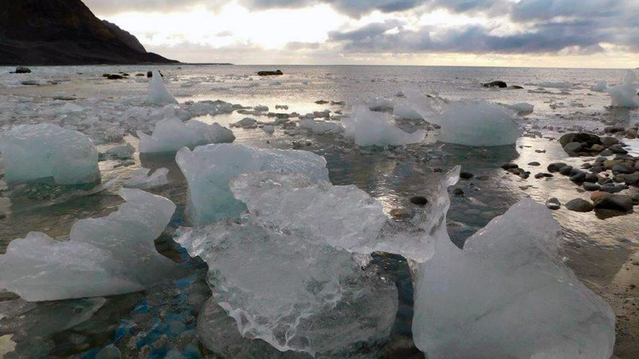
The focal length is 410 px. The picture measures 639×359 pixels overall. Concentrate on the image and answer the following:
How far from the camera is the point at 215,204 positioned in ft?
9.49

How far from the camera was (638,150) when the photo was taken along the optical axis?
611cm

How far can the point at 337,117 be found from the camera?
10.0 m

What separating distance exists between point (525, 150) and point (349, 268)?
17.0 feet

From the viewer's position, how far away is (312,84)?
1156 inches

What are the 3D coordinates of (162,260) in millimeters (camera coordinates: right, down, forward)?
(-905, 468, 2360)

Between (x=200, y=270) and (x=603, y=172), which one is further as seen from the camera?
(x=603, y=172)

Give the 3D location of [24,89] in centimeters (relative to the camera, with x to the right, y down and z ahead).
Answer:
(-1373, -421, 1892)

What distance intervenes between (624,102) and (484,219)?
1373 cm

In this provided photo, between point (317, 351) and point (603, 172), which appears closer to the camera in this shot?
point (317, 351)

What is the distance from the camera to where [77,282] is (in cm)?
201

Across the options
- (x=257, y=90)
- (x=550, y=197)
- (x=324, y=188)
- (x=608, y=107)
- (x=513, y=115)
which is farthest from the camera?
(x=257, y=90)

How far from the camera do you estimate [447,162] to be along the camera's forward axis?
5.23 metres

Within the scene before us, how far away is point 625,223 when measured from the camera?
3126 millimetres

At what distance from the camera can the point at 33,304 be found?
6.58 feet

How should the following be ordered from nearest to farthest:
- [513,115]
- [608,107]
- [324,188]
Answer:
[324,188], [513,115], [608,107]

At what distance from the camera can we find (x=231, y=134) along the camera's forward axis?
21.9ft

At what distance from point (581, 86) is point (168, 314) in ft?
117

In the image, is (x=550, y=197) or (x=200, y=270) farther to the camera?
(x=550, y=197)

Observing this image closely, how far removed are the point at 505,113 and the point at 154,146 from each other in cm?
528

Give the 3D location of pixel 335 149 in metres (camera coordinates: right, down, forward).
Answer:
(0.23, -0.43, 5.93)

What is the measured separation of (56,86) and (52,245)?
78.4ft

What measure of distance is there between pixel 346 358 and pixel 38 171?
12.7 ft
